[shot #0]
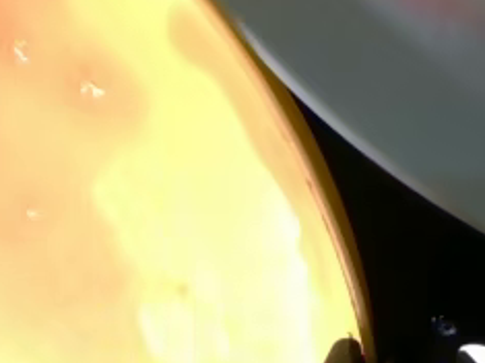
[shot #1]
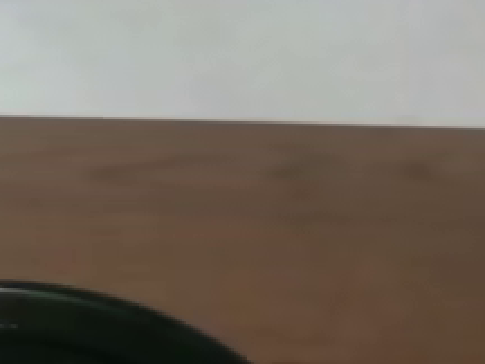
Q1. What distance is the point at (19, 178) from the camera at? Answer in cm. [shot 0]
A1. 13.5 cm, roughly.

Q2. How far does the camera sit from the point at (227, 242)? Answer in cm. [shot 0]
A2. The depth is 11.5 cm.

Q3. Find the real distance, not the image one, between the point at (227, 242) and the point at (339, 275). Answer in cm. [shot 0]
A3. Roughly 2.1 cm.

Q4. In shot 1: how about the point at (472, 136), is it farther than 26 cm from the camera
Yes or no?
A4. yes

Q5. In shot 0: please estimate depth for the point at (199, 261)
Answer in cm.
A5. About 12.0 cm.

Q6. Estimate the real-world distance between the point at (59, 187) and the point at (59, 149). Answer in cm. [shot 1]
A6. Roughly 6.3 cm in a straight line.

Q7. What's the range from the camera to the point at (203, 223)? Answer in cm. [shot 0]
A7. I'd estimate 11.7 cm.

